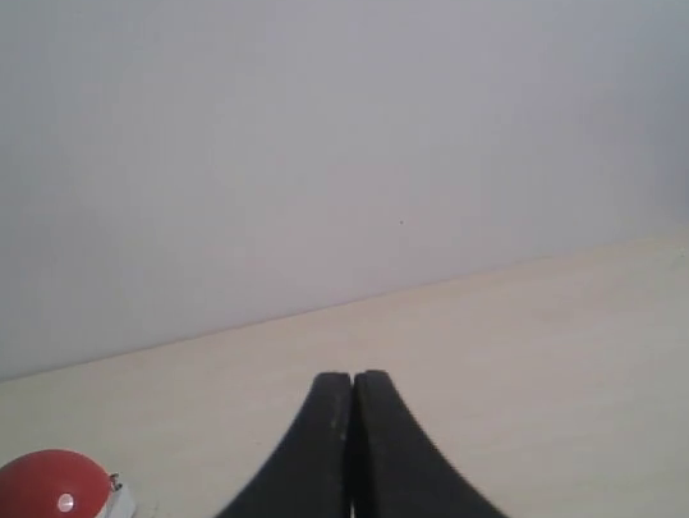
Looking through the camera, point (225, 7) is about 0.57 meters away.
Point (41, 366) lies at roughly 0.72 meters from the camera.
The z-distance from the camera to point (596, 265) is 0.68 meters.
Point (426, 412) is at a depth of 0.50 meters.
